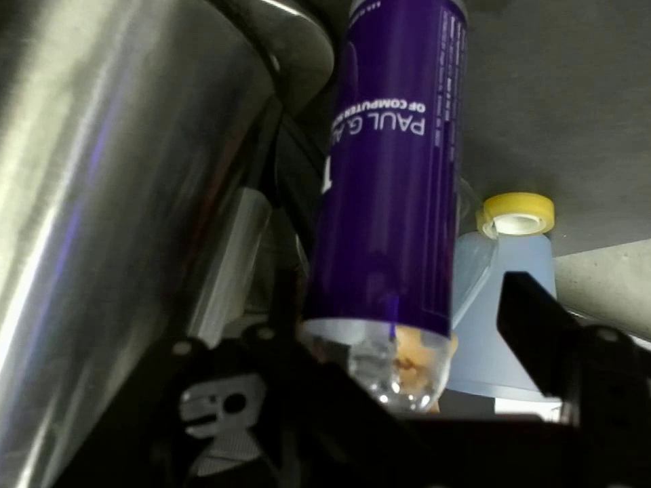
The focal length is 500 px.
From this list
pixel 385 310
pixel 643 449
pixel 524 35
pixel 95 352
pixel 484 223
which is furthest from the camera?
pixel 484 223

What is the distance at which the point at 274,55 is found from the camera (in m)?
0.218

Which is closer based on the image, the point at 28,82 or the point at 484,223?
the point at 28,82

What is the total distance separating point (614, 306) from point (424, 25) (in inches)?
33.49

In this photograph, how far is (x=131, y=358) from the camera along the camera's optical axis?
159 millimetres

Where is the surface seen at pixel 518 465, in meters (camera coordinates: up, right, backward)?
(-0.037, 0.032, -0.084)

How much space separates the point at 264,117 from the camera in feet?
0.689

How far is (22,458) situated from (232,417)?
3.01 inches

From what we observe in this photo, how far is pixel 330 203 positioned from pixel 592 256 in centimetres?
83.8

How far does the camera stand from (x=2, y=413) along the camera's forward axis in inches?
5.72

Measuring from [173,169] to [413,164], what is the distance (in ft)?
0.288

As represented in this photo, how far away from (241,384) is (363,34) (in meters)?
0.115

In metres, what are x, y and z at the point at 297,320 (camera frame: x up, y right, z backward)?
(-0.021, -0.008, -0.135)

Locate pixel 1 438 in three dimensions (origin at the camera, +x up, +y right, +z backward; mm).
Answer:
(-57, -95, -144)

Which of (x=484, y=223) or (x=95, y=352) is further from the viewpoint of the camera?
(x=484, y=223)

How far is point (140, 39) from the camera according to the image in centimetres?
18.0

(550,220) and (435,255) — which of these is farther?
(550,220)

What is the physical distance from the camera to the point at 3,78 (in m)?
0.165

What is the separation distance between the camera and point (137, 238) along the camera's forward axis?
168 mm

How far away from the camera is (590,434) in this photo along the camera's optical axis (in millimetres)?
81

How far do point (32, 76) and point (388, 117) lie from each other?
0.121m

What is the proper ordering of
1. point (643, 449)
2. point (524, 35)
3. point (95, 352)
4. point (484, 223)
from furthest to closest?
point (484, 223) → point (524, 35) → point (95, 352) → point (643, 449)

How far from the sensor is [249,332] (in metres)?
0.120
